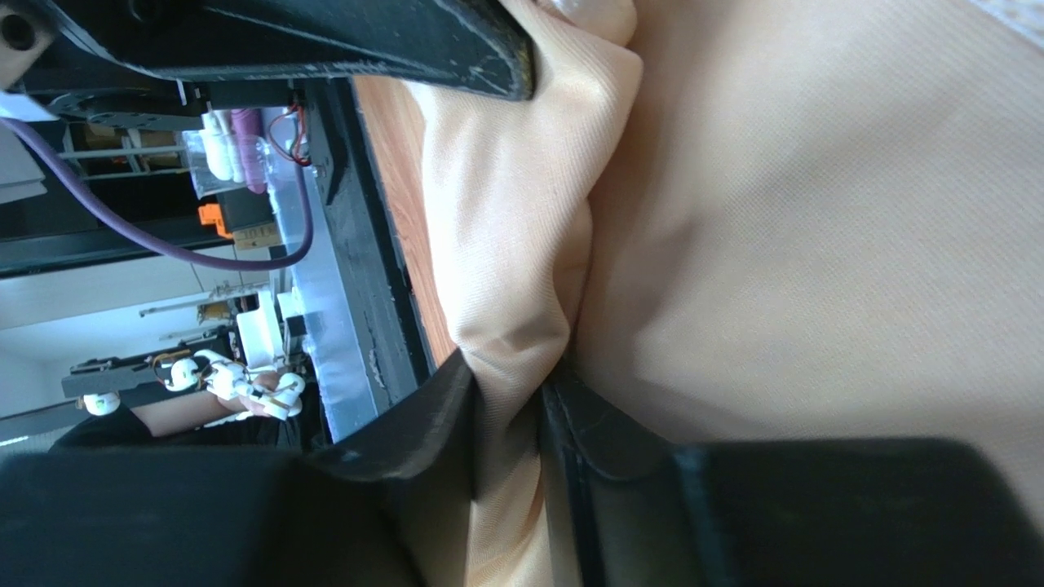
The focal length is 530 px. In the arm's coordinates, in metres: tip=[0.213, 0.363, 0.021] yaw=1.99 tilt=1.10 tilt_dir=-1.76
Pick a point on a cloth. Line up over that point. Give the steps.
Cloth: pixel (773, 245)
Going straight down, the gripper lands at: (543, 343)
Error right in the picture: about 0.067 m
Error up in the picture: about 0.046 m
Picture right, in the arm's axes = (cos(yaw), sin(yaw)) = (cos(1.99), sin(1.99)) = (-0.407, 0.913)
Picture up, in the arm's axes = (-sin(yaw), cos(yaw)) = (-0.913, -0.407)
Move = error right * picture right + error up * picture up = 0.067 * (-0.407, 0.913) + 0.046 * (-0.913, -0.407) = (-0.069, 0.042) m
Goal = tip + move = (0.213, 0.363) + (-0.069, 0.042) = (0.144, 0.405) m
Distance to move = sqrt((-0.069)^2 + 0.042^2) = 0.081 m
Already lined up (within 0.02 m)? 0.081 >= 0.02, so no
